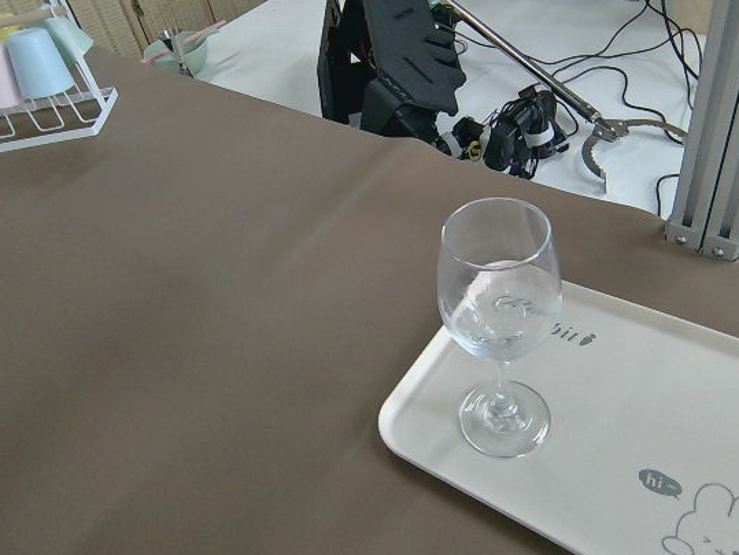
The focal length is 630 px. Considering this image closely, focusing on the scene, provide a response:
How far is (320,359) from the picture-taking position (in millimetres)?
581

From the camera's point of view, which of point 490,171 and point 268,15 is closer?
point 490,171

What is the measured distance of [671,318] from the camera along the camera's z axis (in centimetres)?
53.4

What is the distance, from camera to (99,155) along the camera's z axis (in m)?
0.921

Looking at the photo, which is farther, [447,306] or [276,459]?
[276,459]

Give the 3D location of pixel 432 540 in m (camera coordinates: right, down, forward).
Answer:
(0.044, 0.184, 0.449)

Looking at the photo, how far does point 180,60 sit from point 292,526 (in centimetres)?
102.2

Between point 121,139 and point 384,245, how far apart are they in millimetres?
507

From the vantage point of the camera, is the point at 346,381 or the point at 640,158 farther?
the point at 640,158

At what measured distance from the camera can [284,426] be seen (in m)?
0.537

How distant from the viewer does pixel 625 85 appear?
100.7 cm

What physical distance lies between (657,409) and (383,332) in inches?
9.30

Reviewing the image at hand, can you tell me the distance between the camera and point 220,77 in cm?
127.5

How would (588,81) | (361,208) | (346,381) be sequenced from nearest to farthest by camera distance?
(346,381), (361,208), (588,81)

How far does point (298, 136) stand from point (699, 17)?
0.729 m

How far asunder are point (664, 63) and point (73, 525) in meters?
1.044

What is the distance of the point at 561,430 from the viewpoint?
19.21 inches

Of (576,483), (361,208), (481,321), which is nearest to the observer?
(481,321)

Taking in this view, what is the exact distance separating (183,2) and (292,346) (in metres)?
1.694

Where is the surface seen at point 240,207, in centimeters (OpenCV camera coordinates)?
(-15.7, -8.5, 76.9)

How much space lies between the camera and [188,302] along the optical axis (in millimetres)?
666

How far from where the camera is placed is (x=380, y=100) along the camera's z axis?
33.77 inches

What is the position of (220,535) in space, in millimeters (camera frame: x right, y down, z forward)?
(-112, 193, 479)
